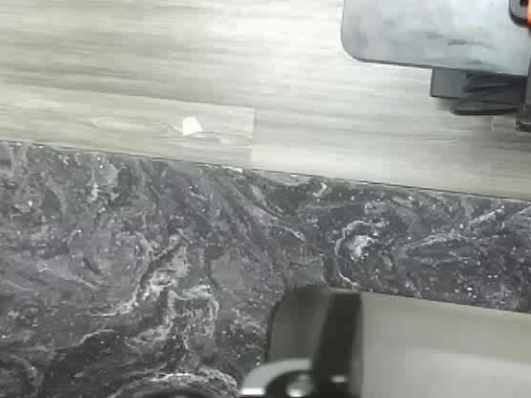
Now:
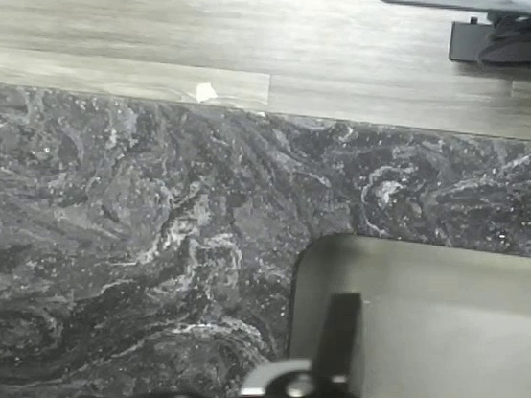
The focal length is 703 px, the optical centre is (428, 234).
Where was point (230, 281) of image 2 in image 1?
[207, 331]
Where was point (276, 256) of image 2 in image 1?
[252, 307]
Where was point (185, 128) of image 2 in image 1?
[164, 183]
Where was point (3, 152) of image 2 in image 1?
out of view
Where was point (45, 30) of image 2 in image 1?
[33, 64]
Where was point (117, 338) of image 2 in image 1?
[96, 386]
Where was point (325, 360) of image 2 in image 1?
on the gripper
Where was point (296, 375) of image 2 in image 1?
on the gripper
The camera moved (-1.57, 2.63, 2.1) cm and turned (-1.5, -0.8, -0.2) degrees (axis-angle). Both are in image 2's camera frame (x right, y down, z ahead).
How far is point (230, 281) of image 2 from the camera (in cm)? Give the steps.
In image 1: (207, 331)
Lens distortion: small
With the camera's turn undone = (207, 331) rotated by (1.5, 0.8, 0.2) degrees = (218, 311)
Shift in y = 311 - 281 = 30 px
Pixels from centre = 311 - 234 = 77 px
Depth = (focal length * move down - pixels from centre * move ahead) / shift = (703 * 2.63 - 77 * 2.1) / 30 = (1848.89 - 161.7) / 30 = 1687.19 / 30 = 56.2 cm
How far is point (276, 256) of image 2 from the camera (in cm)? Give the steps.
In image 1: (252, 307)
Lens distortion: small
With the camera's turn undone = (252, 307) rotated by (1.5, 0.8, 0.2) degrees = (263, 288)
Shift in y = 288 - 256 = 32 px
Pixels from centre = 288 - 234 = 54 px
Depth = (focal length * move down - pixels from centre * move ahead) / shift = (703 * 2.63 - 54 * 2.1) / 32 = (1848.89 - 113.4) / 32 = 1735.49 / 32 = 54.2 cm
